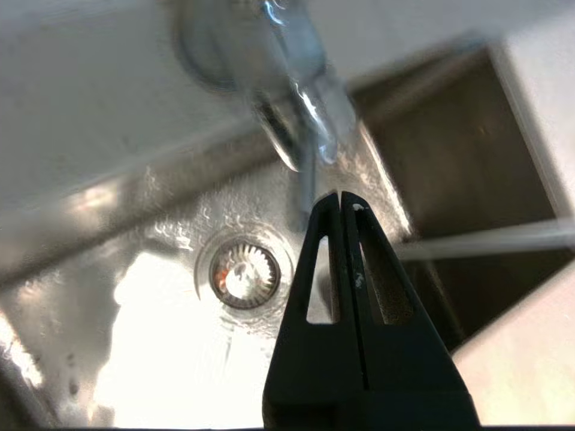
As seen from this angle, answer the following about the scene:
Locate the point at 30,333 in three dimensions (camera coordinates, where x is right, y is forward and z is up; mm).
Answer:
(-273, 426, -126)

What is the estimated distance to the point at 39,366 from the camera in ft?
1.397

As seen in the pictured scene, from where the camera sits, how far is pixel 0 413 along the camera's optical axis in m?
0.409

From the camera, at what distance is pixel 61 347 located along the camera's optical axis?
43.5 centimetres

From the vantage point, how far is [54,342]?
0.432 m

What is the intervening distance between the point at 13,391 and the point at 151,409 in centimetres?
14.1

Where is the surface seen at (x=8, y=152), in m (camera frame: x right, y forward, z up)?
(-0.161, 0.234, 0.036)

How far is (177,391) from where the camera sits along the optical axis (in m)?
0.472

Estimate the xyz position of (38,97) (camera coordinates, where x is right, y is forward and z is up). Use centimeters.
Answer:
(-14.9, 24.1, 7.1)

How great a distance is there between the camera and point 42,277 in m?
0.434

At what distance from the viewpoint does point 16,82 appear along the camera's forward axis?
236mm

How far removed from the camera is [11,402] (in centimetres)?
41.4

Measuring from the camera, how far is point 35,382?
1.388ft
